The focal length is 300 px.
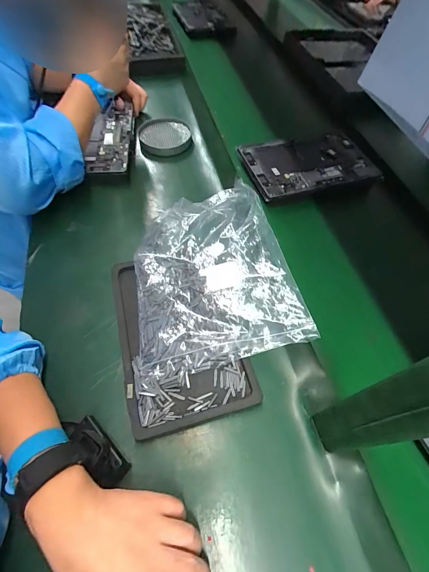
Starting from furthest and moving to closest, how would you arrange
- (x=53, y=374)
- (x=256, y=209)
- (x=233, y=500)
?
(x=256, y=209), (x=53, y=374), (x=233, y=500)

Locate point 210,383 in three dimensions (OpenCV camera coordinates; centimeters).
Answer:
(-0.5, 12.2, 37.2)

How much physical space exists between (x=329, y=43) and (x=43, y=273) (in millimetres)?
1083

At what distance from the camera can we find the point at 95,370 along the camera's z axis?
0.383 m

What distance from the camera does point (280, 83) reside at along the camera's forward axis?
1.143 meters

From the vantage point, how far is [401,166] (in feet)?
3.395

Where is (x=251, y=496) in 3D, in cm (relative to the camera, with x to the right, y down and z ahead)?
(4.0, 22.9, 32.5)

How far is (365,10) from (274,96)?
557 millimetres

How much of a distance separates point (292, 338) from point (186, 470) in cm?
19.4

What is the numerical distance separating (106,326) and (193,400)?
0.162m

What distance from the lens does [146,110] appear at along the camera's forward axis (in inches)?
28.12

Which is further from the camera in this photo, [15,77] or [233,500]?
[15,77]

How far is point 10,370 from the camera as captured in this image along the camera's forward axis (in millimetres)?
316

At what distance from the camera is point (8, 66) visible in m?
0.473

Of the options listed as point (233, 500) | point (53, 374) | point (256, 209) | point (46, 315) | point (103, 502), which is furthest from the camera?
point (256, 209)

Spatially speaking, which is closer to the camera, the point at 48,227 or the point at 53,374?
the point at 53,374

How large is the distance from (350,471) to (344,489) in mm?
19

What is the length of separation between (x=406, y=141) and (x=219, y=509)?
44.60 inches

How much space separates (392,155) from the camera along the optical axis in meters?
1.011

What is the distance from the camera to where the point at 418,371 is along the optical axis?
0.192 metres

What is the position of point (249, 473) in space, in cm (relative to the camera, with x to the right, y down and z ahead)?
(3.9, 21.1, 33.6)

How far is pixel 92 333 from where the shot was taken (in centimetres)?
41.1

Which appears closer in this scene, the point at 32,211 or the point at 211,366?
the point at 211,366
